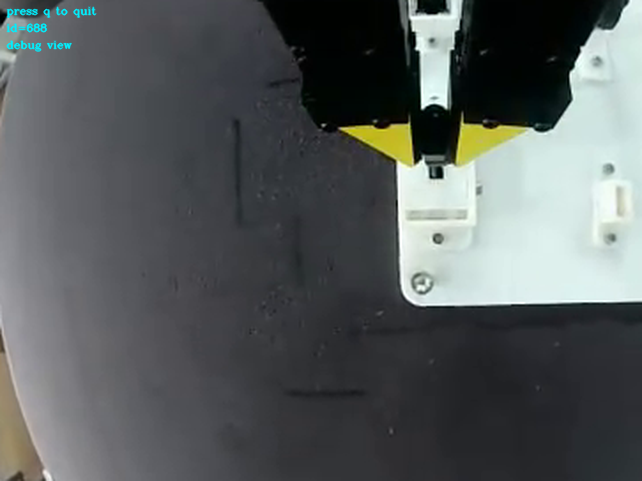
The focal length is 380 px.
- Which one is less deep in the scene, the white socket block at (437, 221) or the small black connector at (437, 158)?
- The closer one is the small black connector.
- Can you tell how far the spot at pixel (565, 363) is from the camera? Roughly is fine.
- Its depth is about 0.14 meters.
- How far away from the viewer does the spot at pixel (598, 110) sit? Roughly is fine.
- It's roughly 0.13 meters from the lens.
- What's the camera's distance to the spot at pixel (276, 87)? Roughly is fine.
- About 0.18 meters.
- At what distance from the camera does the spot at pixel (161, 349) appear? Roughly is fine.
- Maybe 0.21 meters.
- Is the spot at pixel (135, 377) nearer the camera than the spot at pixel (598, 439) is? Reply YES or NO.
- NO
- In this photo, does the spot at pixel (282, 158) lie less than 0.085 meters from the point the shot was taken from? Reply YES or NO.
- NO
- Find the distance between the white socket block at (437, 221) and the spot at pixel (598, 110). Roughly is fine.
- That's roughly 0.10 meters.
